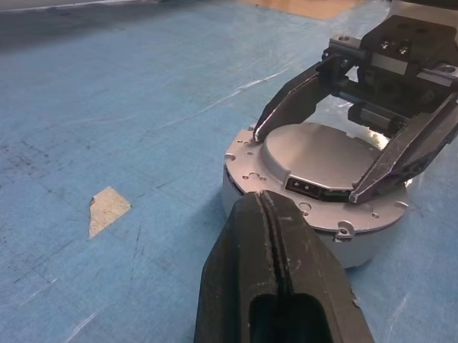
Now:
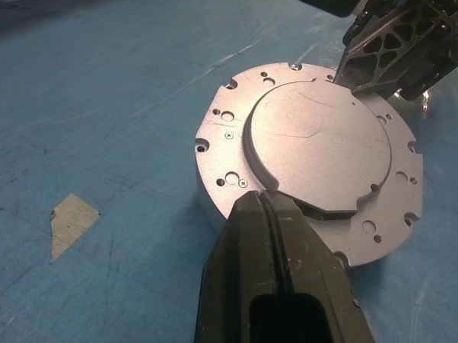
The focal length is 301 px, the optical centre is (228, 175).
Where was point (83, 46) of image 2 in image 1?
[126, 57]
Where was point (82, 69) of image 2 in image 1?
[124, 78]
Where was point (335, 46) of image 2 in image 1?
hidden
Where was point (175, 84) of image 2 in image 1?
[205, 102]
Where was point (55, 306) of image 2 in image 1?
[90, 275]
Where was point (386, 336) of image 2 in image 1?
hidden
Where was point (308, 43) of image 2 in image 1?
hidden
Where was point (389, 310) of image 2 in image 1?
[368, 318]
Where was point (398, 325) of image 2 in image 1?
[373, 330]
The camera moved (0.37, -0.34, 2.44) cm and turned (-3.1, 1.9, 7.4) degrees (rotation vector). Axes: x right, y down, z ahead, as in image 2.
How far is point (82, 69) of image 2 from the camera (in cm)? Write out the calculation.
In image 1: (124, 78)
Lens distortion: small
With the camera's turn undone = (124, 78) rotated by (3.1, -1.9, -7.4) degrees = (98, 74)
Parallax in x = 98 - 82 = 16 px
Pixels from centre = 98 - 228 = -130 px
Depth = (focal length * move right - pixels from centre * move ahead) / parallax = (301 * 0.37 - (-130) * 2.44) / 16 = (111.37 - (-317.2)) / 16 = 428.57 / 16 = 26.8 cm
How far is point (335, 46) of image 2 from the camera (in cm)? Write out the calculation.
In image 1: hidden, so can't triangulate
Depth ~ 31.4 cm
